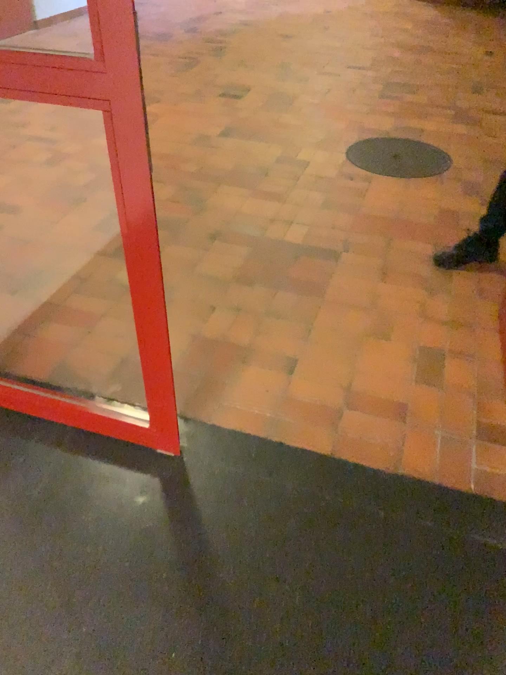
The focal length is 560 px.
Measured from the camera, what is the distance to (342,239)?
2777mm

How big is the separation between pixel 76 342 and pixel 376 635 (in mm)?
1410

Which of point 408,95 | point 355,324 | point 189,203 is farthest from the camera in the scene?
point 408,95

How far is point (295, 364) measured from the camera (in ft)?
6.71

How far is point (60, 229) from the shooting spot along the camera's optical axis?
2.31 m

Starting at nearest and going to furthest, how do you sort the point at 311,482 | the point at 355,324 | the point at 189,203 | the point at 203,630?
the point at 203,630, the point at 311,482, the point at 355,324, the point at 189,203

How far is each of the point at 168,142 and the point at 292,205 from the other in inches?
49.3

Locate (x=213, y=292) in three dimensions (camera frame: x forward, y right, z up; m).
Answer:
(2.39, -0.16, 0.16)

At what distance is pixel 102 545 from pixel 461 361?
1.38 m

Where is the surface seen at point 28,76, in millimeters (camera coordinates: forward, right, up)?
(1121, -443, 504)

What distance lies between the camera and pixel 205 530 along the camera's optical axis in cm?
152

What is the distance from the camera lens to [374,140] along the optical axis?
3.91 m

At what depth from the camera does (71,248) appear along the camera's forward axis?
2432 mm

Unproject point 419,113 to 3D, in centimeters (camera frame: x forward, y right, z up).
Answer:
(439, 130, 169)

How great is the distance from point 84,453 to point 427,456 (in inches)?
41.2

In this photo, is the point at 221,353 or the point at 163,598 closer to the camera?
the point at 163,598

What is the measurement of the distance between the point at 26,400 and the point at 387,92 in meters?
4.15

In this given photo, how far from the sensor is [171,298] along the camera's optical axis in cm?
235

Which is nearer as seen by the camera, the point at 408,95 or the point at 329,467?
the point at 329,467

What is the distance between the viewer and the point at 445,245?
9.10 feet

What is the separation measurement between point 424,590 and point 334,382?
754 mm

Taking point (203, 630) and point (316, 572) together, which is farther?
point (316, 572)

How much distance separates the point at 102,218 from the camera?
266 cm
